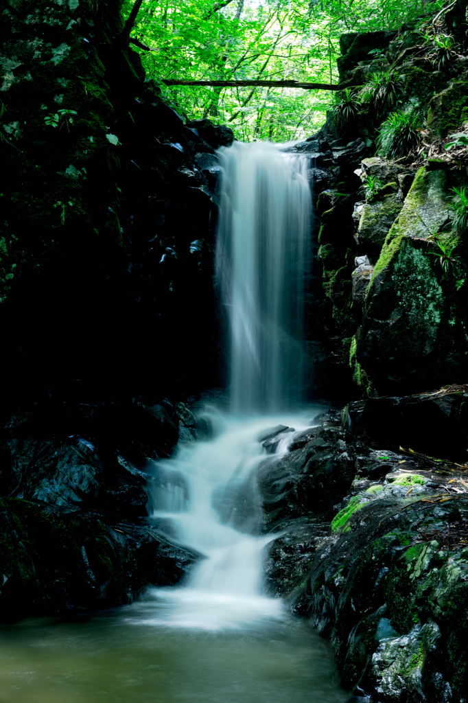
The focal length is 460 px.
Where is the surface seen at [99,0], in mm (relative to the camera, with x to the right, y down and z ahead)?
(-1925, -5012, 6637)

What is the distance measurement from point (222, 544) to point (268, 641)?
8.35 feet

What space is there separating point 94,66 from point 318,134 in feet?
25.2

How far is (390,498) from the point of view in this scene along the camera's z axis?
421 cm

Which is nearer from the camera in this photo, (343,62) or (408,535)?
(408,535)

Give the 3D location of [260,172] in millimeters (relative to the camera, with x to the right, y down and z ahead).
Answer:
(655, -4435, 11531)

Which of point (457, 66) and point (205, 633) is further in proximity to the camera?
point (457, 66)

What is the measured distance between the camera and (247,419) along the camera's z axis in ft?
33.5

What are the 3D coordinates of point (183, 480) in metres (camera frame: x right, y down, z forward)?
(-0.80, 2.05, 7.36)

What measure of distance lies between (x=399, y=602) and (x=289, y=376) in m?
8.36

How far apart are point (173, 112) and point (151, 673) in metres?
9.94

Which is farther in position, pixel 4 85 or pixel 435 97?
pixel 435 97

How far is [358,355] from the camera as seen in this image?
654 cm

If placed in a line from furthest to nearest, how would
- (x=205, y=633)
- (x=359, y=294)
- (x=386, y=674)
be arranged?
(x=359, y=294) > (x=205, y=633) > (x=386, y=674)

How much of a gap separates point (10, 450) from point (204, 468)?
10.4 feet

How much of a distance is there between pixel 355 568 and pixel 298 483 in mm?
3265

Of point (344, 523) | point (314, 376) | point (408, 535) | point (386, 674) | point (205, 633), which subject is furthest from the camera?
point (314, 376)

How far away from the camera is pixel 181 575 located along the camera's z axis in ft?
17.3

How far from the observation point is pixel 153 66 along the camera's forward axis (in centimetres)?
999

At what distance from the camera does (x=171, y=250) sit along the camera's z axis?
9703 millimetres

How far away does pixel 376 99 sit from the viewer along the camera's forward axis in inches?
365

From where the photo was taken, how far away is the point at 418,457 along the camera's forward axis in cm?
520

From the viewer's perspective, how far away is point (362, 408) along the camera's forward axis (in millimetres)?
6082
